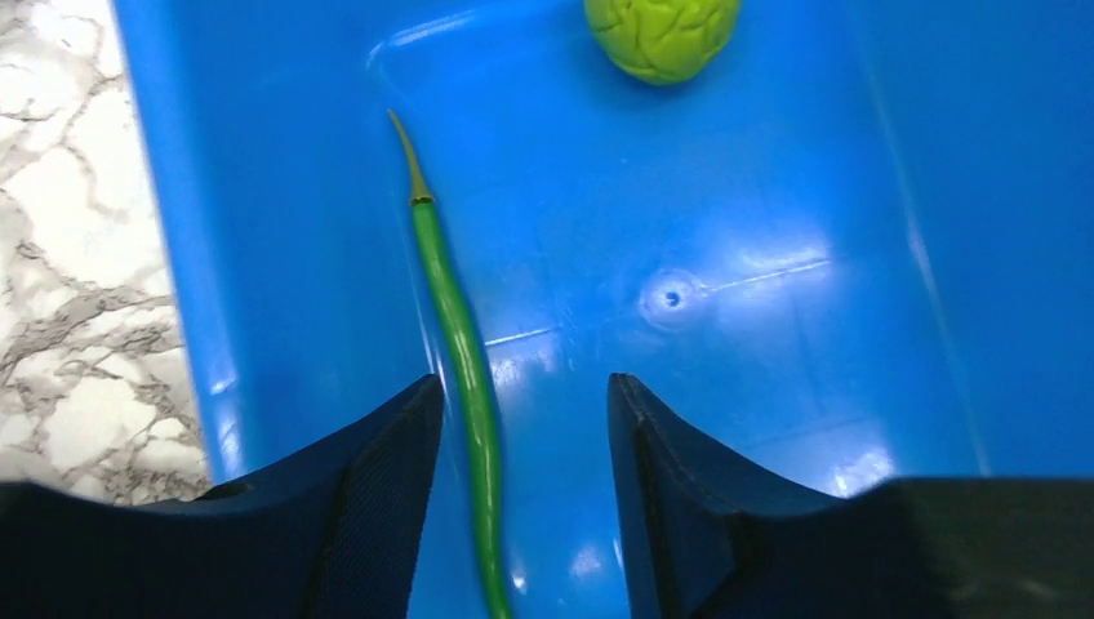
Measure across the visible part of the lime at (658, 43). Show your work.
Physical span ≈ 5.4 cm
Endpoints: (599, 43), (726, 43)
Apparent span = 726 - 599 = 127 px
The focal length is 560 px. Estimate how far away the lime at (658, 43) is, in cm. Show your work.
Distance from the camera = focal length · physical span / apparent span = 560 · 5.4 / 127 = 23.8 cm
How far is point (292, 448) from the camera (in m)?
0.160
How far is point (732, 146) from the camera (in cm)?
26.7
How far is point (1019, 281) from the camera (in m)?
0.219
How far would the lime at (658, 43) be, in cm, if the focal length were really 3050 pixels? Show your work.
Distance from the camera = focal length · physical span / apparent span = 3050 · 5.4 / 127 = 129.7 cm
